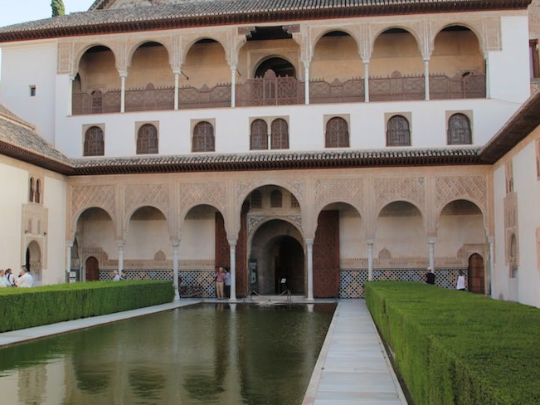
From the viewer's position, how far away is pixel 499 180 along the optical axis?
868 inches

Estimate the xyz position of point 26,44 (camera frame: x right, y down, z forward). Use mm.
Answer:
(-8881, -5778, 26186)

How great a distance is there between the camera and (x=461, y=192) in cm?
2313

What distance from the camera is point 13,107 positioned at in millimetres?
26061

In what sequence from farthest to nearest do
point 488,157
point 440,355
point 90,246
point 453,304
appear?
point 90,246, point 488,157, point 453,304, point 440,355

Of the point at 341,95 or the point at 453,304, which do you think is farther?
the point at 341,95

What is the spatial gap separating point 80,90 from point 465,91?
13866 millimetres

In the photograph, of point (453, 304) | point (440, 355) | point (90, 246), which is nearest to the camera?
point (440, 355)

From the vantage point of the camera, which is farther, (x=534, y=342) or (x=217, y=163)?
(x=217, y=163)

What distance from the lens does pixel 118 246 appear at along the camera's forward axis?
24.9 meters

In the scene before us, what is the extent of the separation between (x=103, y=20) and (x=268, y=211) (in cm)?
892

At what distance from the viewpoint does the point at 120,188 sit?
80.6 ft

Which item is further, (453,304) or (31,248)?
(31,248)

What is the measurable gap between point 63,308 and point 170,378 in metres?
7.88

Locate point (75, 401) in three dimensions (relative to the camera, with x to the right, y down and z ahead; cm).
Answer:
(-195, 198, 719)

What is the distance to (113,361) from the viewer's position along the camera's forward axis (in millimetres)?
10023

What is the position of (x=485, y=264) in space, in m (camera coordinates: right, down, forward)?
(6.89, 1.98, 23.73)

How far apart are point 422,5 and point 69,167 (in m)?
12.6

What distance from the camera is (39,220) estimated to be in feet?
73.9

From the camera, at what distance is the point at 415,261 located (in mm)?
24611

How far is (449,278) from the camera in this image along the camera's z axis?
79.8ft

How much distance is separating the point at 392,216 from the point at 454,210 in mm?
2032

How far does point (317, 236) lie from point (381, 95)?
522 cm
